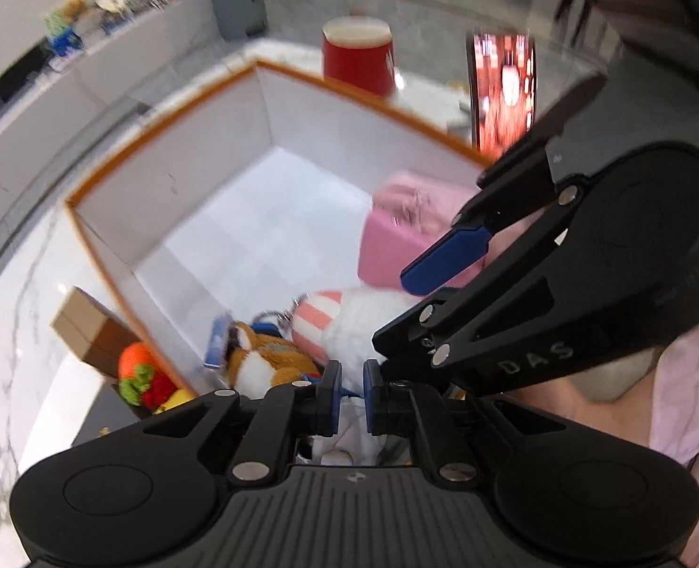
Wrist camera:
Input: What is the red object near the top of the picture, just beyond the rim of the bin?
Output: A red cup or mug
Input: Could you tell me how far apart the box @ column 166, row 176 and point column 335, row 190 really are?
Output: about 14.8cm
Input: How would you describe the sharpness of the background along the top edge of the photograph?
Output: The background along the top edge appears soft and out of focus.
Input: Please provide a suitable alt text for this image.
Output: A black robotic gripper is positioned over a white bin with an orange-brown rim that holds plush toys and a pink object.
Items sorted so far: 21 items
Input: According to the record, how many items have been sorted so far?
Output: 21 items
